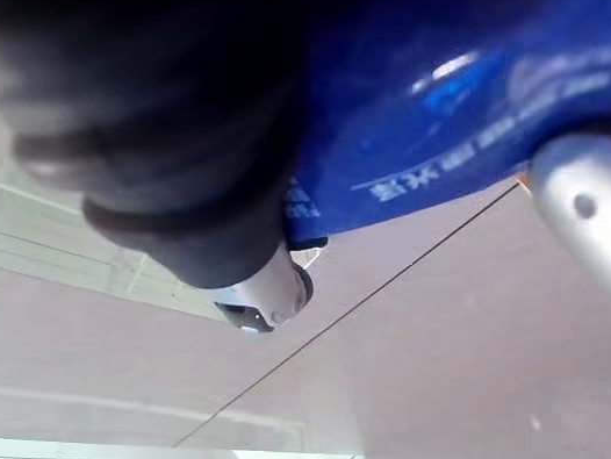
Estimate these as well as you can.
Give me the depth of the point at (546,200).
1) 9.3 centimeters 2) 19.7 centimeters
1)
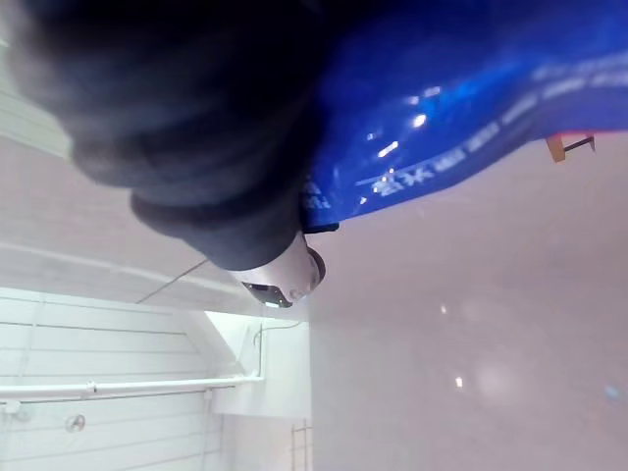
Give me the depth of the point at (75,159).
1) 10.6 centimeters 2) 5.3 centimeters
1)
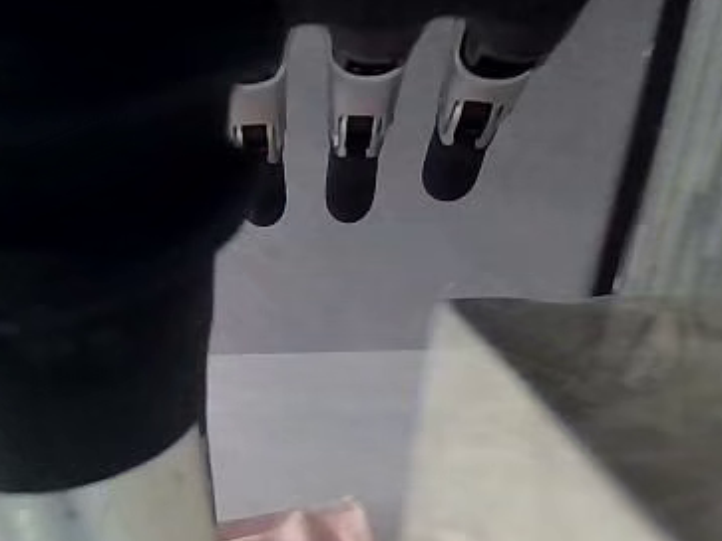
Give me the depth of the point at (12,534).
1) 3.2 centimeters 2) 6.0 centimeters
2)
